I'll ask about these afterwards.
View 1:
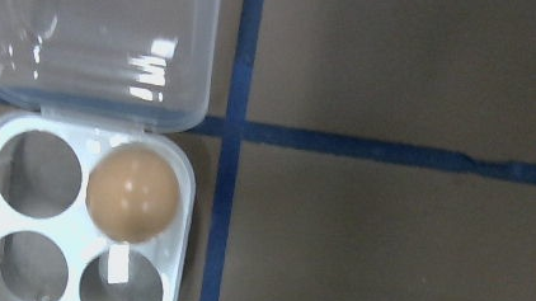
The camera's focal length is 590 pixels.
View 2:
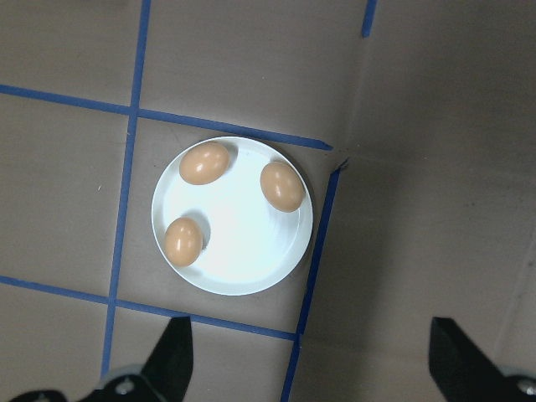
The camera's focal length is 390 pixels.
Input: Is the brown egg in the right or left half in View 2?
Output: left
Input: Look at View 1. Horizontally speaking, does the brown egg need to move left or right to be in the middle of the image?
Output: right
